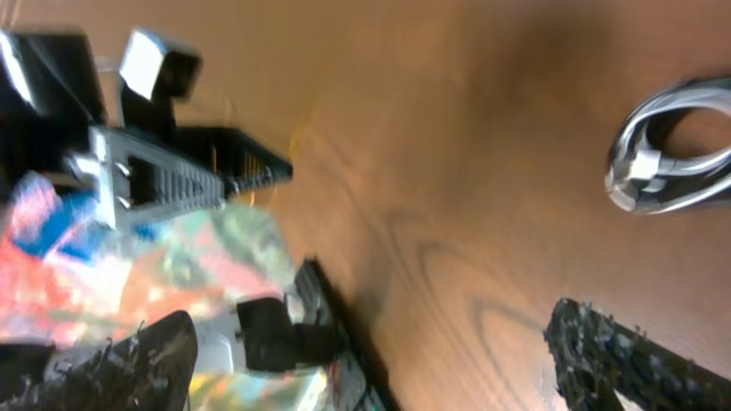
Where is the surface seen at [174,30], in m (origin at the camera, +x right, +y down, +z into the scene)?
(-0.394, -0.364, 0.770)

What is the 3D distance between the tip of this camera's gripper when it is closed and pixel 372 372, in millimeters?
432

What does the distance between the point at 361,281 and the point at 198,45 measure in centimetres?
62.6

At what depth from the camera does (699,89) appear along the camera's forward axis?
0.27 m

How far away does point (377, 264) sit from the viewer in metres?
0.55

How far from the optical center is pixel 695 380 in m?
0.06

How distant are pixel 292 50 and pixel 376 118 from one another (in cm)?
34.8

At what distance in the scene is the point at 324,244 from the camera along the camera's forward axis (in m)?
0.70

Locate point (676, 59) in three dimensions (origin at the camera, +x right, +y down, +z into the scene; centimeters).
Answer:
(25.8, -11.8, 30.1)

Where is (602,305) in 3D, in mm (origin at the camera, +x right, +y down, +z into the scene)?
(195, 83, 298)

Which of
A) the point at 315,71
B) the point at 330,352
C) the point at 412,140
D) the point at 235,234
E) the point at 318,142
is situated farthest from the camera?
the point at 235,234

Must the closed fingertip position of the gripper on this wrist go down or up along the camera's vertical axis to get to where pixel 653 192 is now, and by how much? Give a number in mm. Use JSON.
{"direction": "up", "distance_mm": 43}

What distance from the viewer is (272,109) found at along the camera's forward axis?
918mm

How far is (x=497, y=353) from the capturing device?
0.36m

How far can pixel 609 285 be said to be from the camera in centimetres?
29.7

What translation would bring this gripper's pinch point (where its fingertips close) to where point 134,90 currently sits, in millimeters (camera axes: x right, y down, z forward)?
(-167, -117, 174)

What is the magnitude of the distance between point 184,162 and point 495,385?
0.34m

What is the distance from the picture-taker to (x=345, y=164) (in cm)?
71.9

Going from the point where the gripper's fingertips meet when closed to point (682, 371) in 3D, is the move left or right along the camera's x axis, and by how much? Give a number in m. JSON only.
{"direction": "right", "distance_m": 0.055}

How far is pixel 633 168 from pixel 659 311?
10.7cm

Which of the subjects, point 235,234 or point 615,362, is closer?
point 615,362

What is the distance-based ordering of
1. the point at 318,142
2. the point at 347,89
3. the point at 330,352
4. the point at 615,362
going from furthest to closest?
the point at 318,142 > the point at 347,89 > the point at 330,352 > the point at 615,362

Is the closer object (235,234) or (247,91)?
(247,91)

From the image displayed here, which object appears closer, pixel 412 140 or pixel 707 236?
pixel 707 236

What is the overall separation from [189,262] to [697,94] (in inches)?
41.93

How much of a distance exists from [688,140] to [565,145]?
95 mm

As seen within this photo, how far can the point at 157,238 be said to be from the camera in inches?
37.45
